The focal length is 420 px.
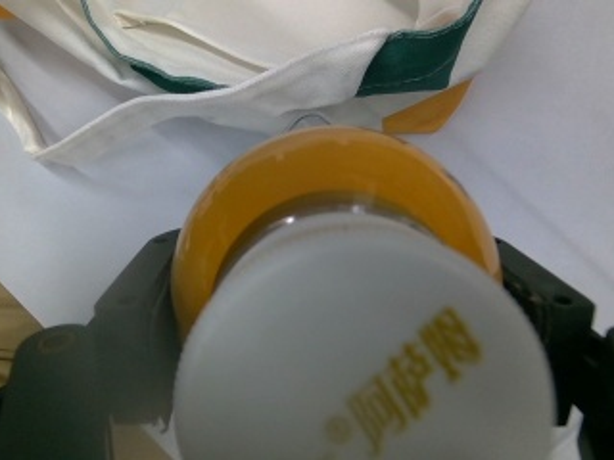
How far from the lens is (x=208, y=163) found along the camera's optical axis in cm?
27.8

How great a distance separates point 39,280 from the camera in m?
0.29

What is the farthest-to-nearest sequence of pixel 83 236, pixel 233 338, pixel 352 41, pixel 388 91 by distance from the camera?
1. pixel 83 236
2. pixel 388 91
3. pixel 352 41
4. pixel 233 338

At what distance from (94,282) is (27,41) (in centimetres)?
17.7

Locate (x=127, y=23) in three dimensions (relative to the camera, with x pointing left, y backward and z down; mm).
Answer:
(99, -223, -114)

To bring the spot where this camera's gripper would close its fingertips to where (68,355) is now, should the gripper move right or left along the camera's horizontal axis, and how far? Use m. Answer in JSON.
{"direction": "left", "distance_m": 0.039}

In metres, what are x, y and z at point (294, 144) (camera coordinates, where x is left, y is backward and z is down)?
(0.003, -0.079, -0.016)

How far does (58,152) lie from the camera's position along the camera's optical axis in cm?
23.7

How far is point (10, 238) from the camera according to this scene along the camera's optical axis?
11.50 inches

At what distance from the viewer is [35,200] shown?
28.9 centimetres

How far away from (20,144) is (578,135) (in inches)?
14.75

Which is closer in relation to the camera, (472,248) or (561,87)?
(472,248)

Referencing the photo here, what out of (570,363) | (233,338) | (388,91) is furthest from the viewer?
(388,91)

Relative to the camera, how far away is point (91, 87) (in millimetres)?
280

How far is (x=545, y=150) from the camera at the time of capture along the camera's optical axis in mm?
269

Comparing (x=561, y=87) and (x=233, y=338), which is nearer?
(x=233, y=338)

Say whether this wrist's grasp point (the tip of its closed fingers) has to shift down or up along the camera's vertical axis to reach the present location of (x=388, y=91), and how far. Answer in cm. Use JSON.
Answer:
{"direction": "up", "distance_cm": 6.9}

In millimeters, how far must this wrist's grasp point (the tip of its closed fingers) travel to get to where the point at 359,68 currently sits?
83

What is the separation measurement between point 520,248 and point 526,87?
0.331ft

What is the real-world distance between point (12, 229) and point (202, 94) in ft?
0.72

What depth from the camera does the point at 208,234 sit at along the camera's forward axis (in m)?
0.08

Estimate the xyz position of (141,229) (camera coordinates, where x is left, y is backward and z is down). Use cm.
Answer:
(11.6, -28.5, -0.1)

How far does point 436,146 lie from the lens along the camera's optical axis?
0.27 m

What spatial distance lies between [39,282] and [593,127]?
38.7 centimetres

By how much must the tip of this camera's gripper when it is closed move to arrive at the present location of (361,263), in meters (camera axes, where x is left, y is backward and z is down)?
(-0.005, 0.058, -0.004)

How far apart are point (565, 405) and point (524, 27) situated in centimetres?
25.9

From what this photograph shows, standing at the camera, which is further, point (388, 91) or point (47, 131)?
point (47, 131)
